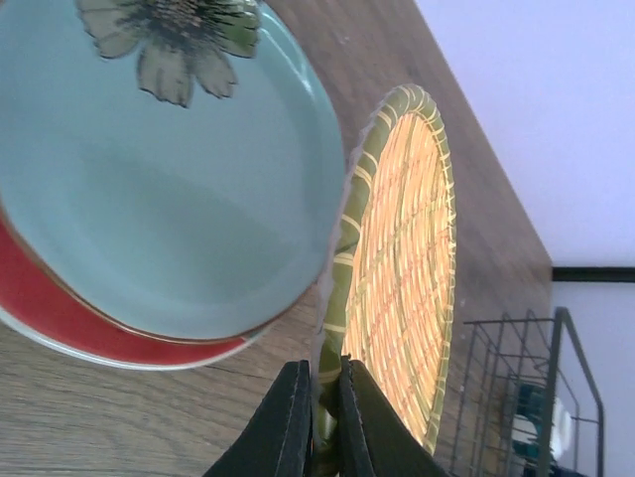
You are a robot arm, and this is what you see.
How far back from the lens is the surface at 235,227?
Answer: Its depth is about 22.7 cm.
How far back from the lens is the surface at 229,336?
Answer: Its depth is about 20.0 cm.
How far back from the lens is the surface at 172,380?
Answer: Its depth is about 21.3 cm.
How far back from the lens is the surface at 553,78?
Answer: Its depth is about 51.0 cm.
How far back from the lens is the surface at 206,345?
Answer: Its depth is about 19.7 cm.
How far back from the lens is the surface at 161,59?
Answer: Its depth is about 19.4 cm.
